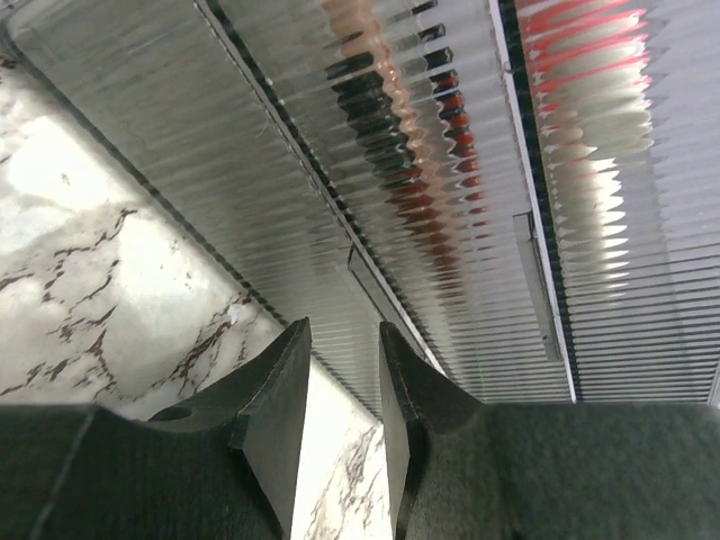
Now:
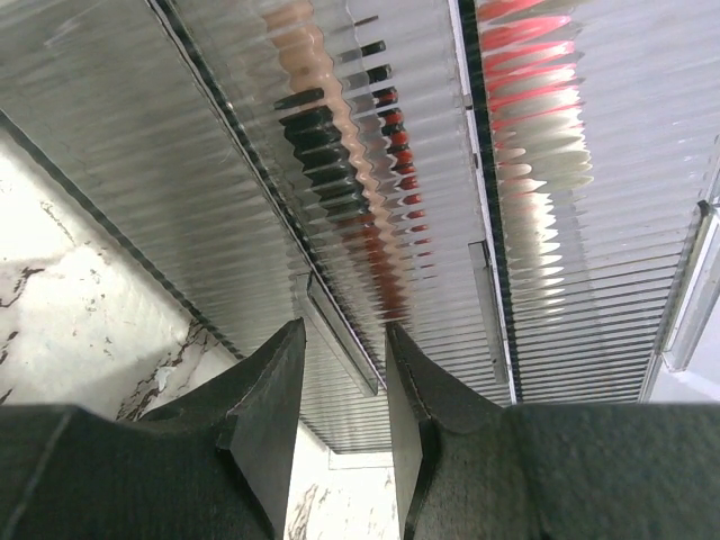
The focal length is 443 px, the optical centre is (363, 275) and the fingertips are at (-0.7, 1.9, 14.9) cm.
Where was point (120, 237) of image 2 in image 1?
[174, 212]
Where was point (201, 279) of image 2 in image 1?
[249, 252]
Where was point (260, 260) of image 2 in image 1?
[301, 234]
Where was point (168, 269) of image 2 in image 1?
[218, 243]
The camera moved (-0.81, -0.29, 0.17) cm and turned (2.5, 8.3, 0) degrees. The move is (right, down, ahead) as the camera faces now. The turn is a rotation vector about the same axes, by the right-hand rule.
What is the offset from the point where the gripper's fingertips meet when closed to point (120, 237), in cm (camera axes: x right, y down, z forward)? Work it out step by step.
Same point in image 1: (174, 212)
Lens distortion: small
Corrected for the turn = (174, 212) rotated by (-2.5, -8.3, 0) degrees = (94, 228)
Disparity in x = 94 - 120 = -26 px
Pixels from centre = 94 - 363 = -269 px
Depth = (focal length * move right - pixels from centre * move ahead) / disparity = (443 * (-0.81) - (-269) * 0.17) / (-26) = (-358.83 - (-45.73)) / (-26) = -313.1 / (-26) = 12.0 cm
Right of the camera = (x - centre x) * depth / focal length = (120 - 363) * 12.0 / 443 = -6.6 cm
Down from the camera = (y - centre y) * depth / focal length = (237 - 275) * 12.0 / 443 = -1.0 cm
From the fingertips = (right, down, depth) - fingertips = (-6.6, -1.0, 12.0) - (-0.7, 1.9, 14.9) = (-5.9, -2.9, -2.9) cm
Would the fingertips close on that exact spot? no
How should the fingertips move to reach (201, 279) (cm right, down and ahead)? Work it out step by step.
Same point in image 1: (249, 252)
Lens distortion: small
Corrected for the turn = (249, 252) rotated by (-2.5, -8.3, 0) degrees = (178, 271)
Disparity in x = 178 - 201 = -23 px
Pixels from centre = 178 - 363 = -185 px
Depth = (focal length * move right - pixels from centre * move ahead) / disparity = (443 * (-0.81) - (-185) * 0.17) / (-23) = (-358.83 - (-31.45)) / (-23) = -327.38 / (-23) = 14.2 cm
Right of the camera = (x - centre x) * depth / focal length = (201 - 363) * 14.2 / 443 = -5.2 cm
Down from the camera = (y - centre y) * depth / focal length = (279 - 275) * 14.2 / 443 = 0.1 cm
From the fingertips = (right, down, depth) - fingertips = (-5.2, 0.1, 14.2) - (-0.7, 1.9, 14.9) = (-4.5, -1.8, -0.7) cm
Would the fingertips close on that exact spot? maybe
